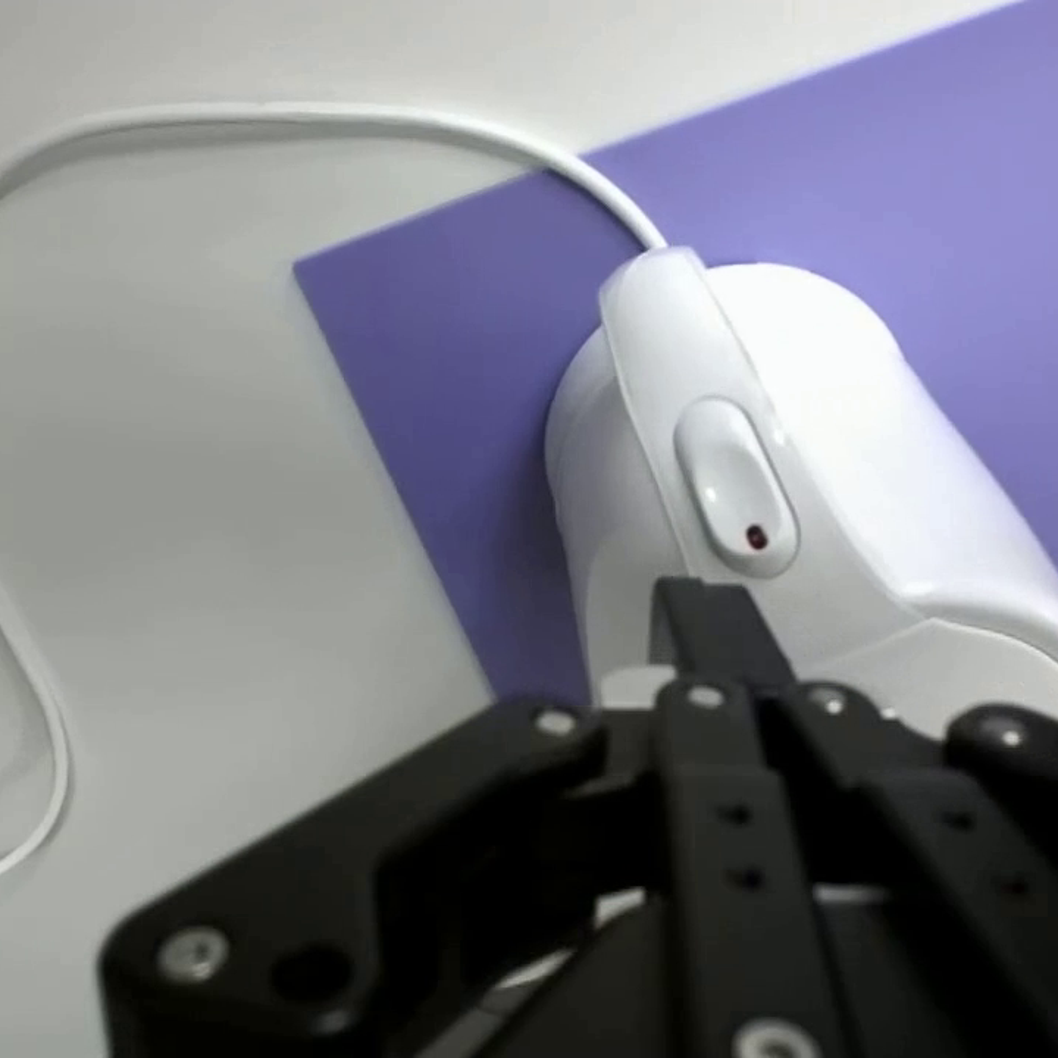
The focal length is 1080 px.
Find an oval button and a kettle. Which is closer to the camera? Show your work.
Oval button: at (728, 466), depth ≈ 21.8 cm
Kettle: at (875, 396), depth ≈ 28.2 cm
Comparison: 21.8 < 28.2
Closer: oval button
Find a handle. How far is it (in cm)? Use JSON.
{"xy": [660, 331], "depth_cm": 24.5}
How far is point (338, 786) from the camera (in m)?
0.503
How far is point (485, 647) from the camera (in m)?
0.458
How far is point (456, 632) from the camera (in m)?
0.454
